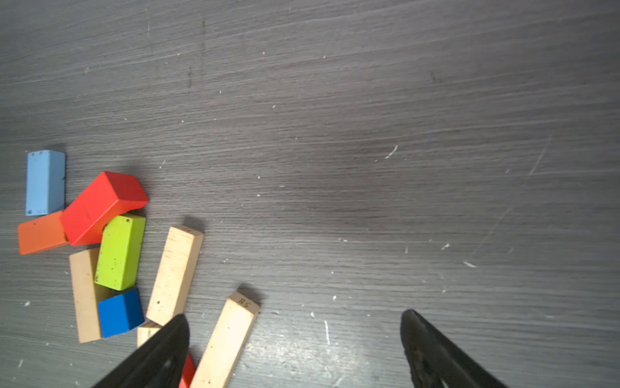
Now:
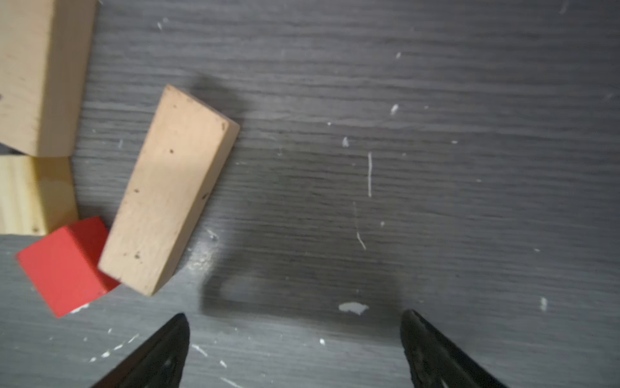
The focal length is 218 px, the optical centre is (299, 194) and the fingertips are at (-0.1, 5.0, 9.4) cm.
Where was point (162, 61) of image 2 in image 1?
[224, 276]
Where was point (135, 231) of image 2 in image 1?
[209, 369]
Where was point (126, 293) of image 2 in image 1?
out of view
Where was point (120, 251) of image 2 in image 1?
[201, 379]
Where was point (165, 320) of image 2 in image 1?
out of view
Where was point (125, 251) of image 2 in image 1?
[203, 379]
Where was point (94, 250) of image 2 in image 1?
[188, 378]
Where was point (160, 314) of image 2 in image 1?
out of view
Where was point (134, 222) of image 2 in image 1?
[209, 365]
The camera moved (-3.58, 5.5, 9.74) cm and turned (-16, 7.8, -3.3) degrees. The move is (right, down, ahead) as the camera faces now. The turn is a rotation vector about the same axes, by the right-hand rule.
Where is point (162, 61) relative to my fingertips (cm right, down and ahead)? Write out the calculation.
Same point in image 1: (224, 276)
Lens distortion: small, but non-square pixels can throw off triangulation
Depth: about 8.2 cm
Right of the camera: about -5.1 cm
Down from the camera: about -4.7 cm
Offset = (right, down, depth) - fingertips = (-5.1, -4.7, 8.2) - (-0.1, 5.0, 9.4) = (-5.0, -9.7, -1.2) cm
Would closing now pinch that exact spot? no
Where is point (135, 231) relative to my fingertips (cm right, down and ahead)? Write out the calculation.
Same point in image 1: (209, 369)
Lens distortion: small, but non-square pixels can throw off triangulation
Depth: about 8.2 cm
Right of the camera = (x - centre x) * depth / focal length = (135 - 299) * 8.2 / 218 = -6.2 cm
Down from the camera = (y - centre y) * depth / focal length = (231 - 194) * 8.2 / 218 = 1.4 cm
Offset = (right, down, depth) - fingertips = (-6.2, 1.4, 8.2) - (-0.1, 5.0, 9.4) = (-6.1, -3.6, -1.2) cm
Would closing now pinch that exact spot? no
